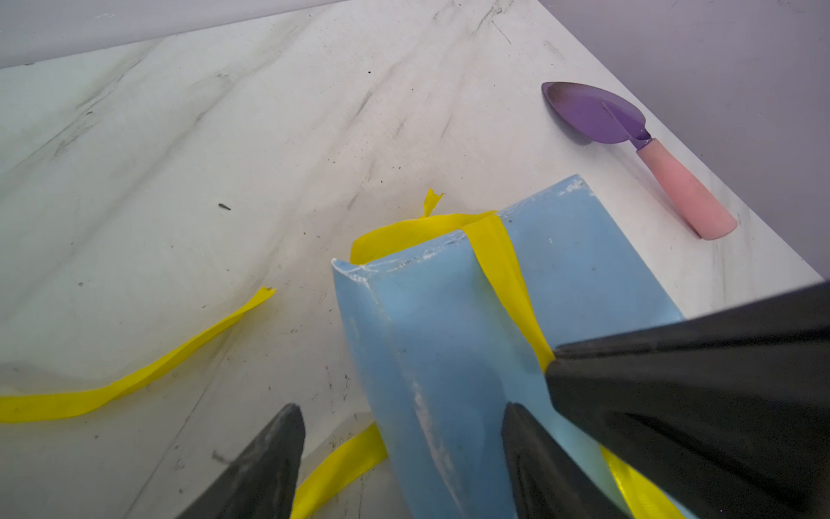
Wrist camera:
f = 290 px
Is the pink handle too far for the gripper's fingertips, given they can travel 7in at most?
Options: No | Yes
Yes
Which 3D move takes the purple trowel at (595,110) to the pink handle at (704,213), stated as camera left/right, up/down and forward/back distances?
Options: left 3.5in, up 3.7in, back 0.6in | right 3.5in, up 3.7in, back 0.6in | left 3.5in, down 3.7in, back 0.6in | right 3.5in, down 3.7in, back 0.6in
right 3.5in, down 3.7in, back 0.6in
